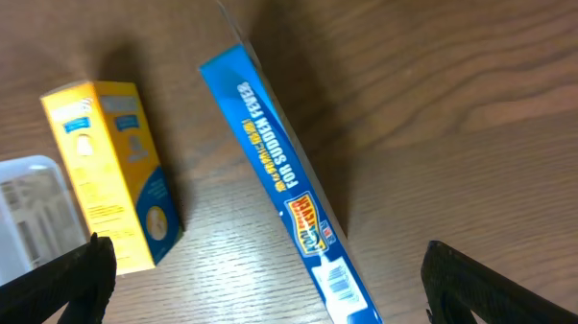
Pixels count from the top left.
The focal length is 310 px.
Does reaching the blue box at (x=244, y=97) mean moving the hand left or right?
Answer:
Left.
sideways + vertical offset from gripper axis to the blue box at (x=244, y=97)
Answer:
Left by 1.2 cm, up by 3.0 cm.
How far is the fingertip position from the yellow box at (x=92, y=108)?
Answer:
18.1 cm.
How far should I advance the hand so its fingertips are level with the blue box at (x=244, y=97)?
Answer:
8.3 cm.
